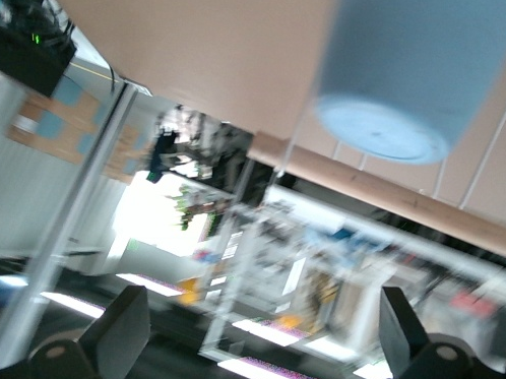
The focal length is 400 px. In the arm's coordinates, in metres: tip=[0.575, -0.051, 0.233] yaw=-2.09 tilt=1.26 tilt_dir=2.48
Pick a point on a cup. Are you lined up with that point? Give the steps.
Cup: pixel (432, 24)
Where the gripper would land if it went straight down: above the image
Error right in the image ≈ 0.019 m
Error up in the image ≈ 0.070 m (as if seen from straight overhead; perspective puts the point's pixel below the landing spot)
Image right, in the arm's axes = (cos(yaw), sin(yaw)) = (cos(-2.09), sin(-2.09)) = (-0.496, -0.868)
Image up, in the arm's axes = (-sin(yaw), cos(yaw)) = (0.868, -0.496)
Move = error right · image right + error up · image up = 0.019 · (-0.496, -0.868) + 0.070 · (0.868, -0.496) = (0.051, -0.051) m
Target = tip + move = (0.575, -0.051) + (0.051, -0.051) = (0.626, -0.102) m
Length of the move = √(0.051² + (-0.051)²) = 0.072 m
Lined up (within 0.02 m)? 0.072 ≥ 0.02, so no
